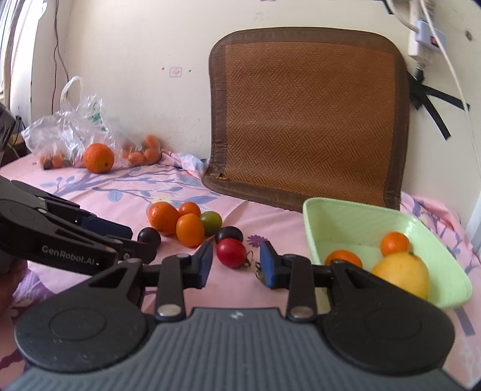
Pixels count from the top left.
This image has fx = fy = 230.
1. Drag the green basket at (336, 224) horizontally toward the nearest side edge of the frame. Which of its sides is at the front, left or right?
Right.
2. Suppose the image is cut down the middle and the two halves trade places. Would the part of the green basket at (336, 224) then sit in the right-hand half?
No.
